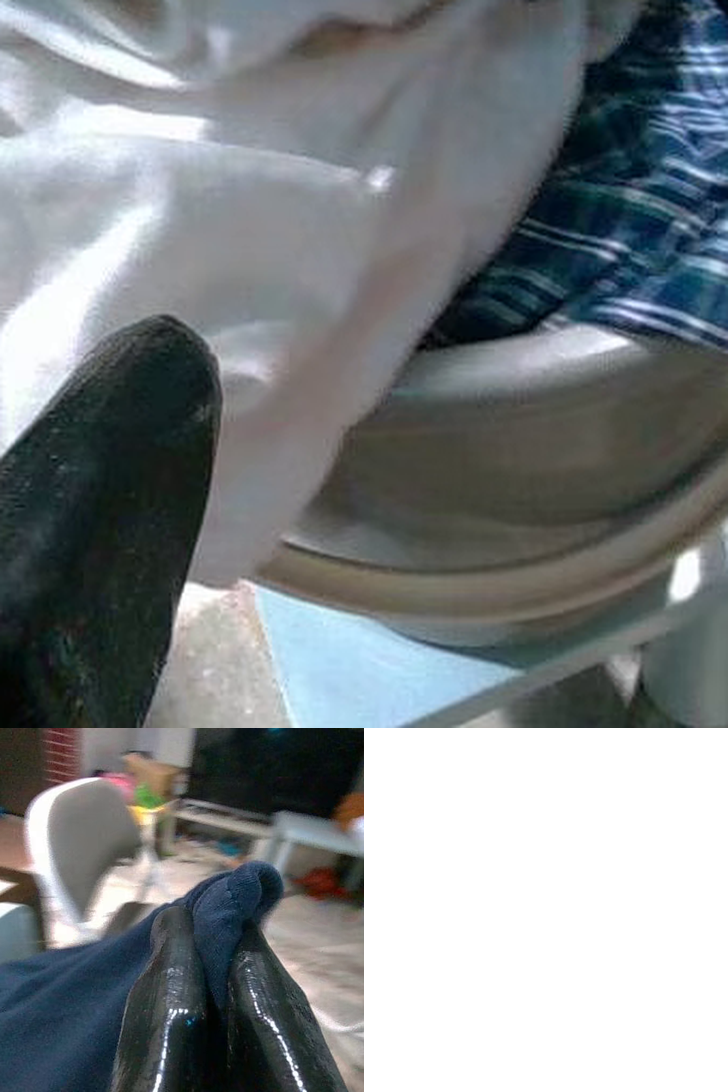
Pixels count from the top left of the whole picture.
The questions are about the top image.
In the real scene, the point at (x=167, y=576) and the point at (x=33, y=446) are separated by 0.9 inches, point to point.
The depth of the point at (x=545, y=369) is 7.1 inches.
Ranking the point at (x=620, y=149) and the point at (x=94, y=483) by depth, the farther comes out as the point at (x=620, y=149).
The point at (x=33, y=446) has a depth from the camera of 2.9 inches.
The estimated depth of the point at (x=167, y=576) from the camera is 3.4 inches.
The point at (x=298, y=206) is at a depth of 6.4 inches.
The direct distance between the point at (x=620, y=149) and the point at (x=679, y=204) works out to 1.0 inches.
